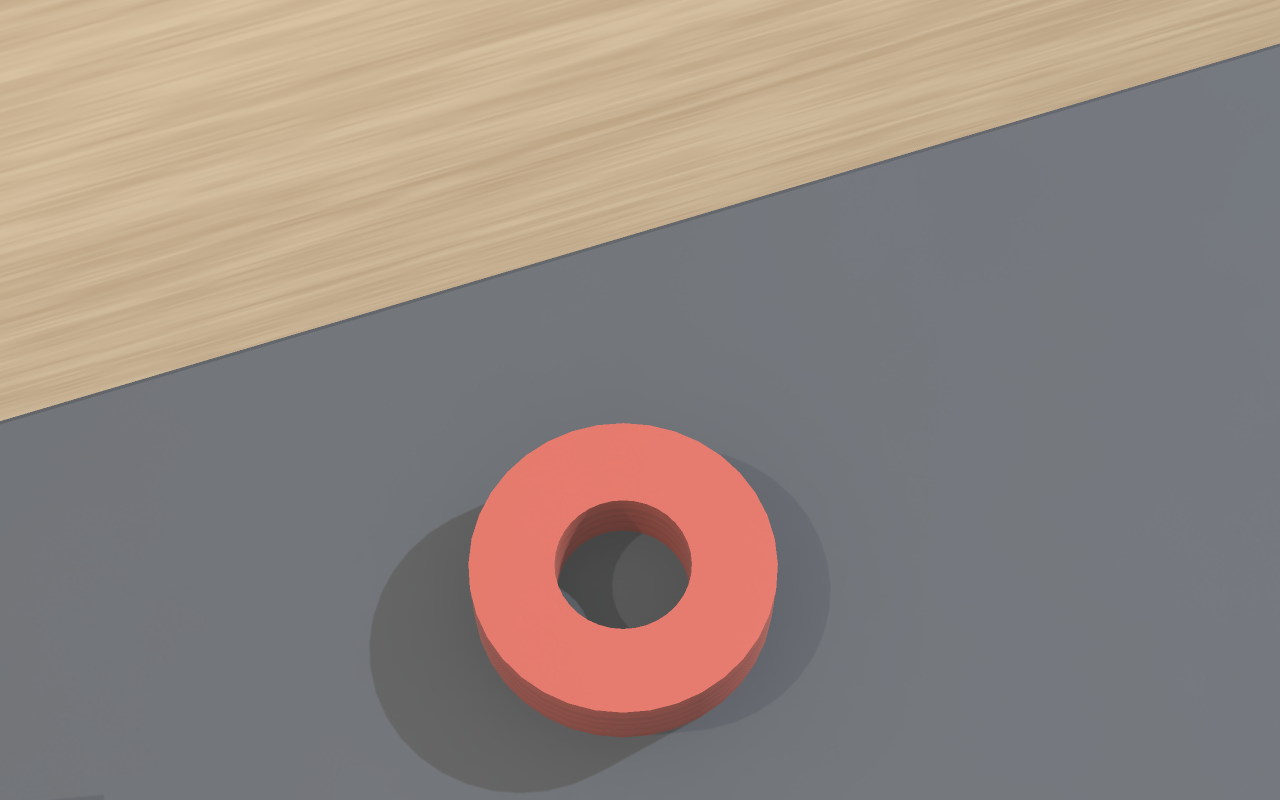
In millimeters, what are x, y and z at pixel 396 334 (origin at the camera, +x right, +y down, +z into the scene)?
(-61, -17, 591)

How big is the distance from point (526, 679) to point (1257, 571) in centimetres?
17.9

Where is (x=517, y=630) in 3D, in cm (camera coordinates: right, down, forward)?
(-2.8, 5.3, 53.7)

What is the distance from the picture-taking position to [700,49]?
1089mm

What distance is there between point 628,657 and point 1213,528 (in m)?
0.149

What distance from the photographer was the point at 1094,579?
1.850 feet

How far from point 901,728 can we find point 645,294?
129mm

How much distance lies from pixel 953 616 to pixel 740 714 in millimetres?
57

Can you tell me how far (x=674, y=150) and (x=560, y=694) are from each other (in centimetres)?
66.1

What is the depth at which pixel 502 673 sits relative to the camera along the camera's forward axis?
547 millimetres

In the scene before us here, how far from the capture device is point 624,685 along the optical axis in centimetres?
53.2

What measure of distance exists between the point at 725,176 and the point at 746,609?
2.245 ft

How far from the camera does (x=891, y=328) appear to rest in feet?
1.944

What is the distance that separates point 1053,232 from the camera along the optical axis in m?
0.605

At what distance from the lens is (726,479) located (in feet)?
1.817

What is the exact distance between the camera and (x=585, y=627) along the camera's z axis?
1.765ft

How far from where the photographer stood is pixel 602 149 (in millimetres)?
1139

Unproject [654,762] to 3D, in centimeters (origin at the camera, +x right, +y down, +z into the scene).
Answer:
(0.3, 8.4, 54.4)
